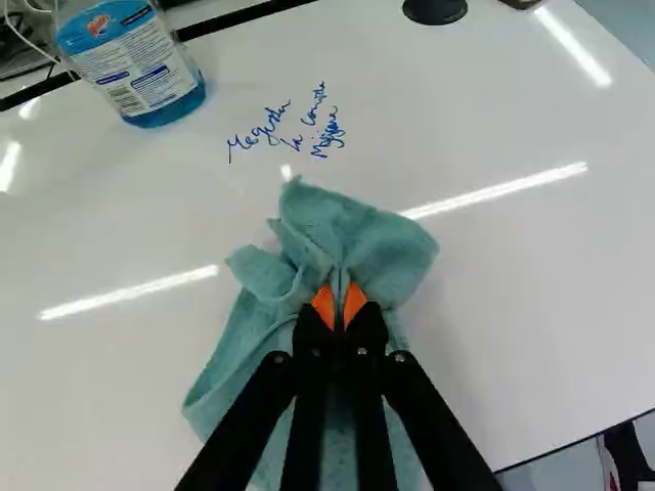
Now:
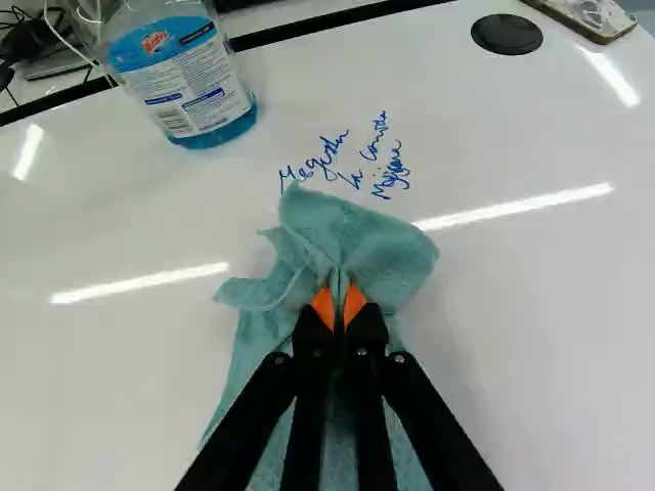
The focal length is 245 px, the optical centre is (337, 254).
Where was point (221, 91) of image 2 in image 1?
[166, 68]
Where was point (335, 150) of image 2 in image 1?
[278, 119]
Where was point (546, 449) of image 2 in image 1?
[459, 353]
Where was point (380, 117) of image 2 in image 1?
[319, 86]
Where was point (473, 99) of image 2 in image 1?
[402, 66]
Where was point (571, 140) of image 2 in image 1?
[488, 95]
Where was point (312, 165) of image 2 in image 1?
[257, 133]
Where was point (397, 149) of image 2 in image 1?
[334, 114]
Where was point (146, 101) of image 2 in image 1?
[98, 81]
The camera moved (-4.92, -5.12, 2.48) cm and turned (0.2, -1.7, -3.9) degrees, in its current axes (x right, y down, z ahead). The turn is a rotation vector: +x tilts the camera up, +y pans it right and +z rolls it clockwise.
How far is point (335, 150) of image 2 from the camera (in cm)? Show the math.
Match in image 1: (278, 119)
Lens distortion: small
Without the rotation = (278, 119) rotated by (-0.2, 1.7, 3.9) degrees = (295, 118)
Shift in x = 295 − 335 = -40 px
Pixels from centre = 295 − 337 = -42 px
Depth = (focal length × move right − pixels from centre × move ahead) / shift = (245 × (-4.92) − (-42) × 2.48) / (-40) = (-1205.4 − (-104.16)) / (-40) = -1101.24 / (-40) = 27.5 cm
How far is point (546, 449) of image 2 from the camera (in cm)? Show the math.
Match in image 1: (459, 353)
Lens distortion: too large to triangulate
Depth by eye ≈ 16.5 cm
